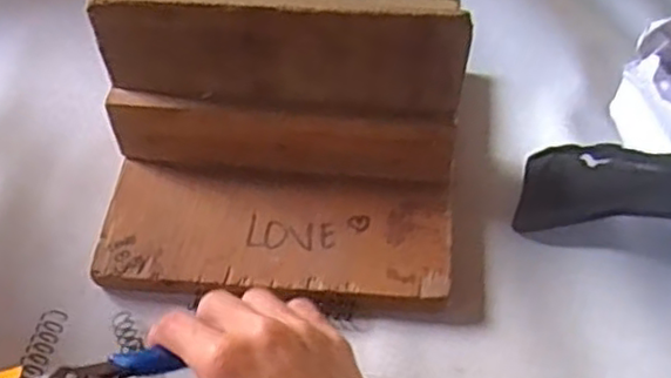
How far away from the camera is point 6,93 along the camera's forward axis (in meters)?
0.55

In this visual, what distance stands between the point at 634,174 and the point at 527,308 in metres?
0.10

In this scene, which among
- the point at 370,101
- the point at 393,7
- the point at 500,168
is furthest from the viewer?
the point at 500,168

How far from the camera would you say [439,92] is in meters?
0.42

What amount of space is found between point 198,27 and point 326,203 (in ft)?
0.41

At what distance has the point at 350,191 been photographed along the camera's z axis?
1.525 feet

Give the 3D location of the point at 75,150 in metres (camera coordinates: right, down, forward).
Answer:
(-0.179, -0.026, 0.518)

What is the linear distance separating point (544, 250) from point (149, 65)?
10.02 inches

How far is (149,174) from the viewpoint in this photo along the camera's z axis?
475 mm

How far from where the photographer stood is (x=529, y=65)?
0.54 meters

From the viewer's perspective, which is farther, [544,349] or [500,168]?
[500,168]

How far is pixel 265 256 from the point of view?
43.9 cm

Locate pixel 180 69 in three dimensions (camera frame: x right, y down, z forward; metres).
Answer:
(-0.091, -0.069, 0.443)

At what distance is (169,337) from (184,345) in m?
0.01

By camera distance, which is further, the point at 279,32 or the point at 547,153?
the point at 547,153

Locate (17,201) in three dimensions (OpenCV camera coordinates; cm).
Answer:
(-20.9, 0.8, 49.0)

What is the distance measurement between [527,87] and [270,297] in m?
0.26

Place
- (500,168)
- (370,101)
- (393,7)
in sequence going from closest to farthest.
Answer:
1. (393,7)
2. (370,101)
3. (500,168)

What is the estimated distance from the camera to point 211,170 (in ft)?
1.56

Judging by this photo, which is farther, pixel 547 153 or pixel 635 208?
pixel 547 153

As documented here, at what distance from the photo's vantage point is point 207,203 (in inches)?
18.13

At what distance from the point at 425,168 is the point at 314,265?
87mm

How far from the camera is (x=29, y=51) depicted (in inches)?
22.70
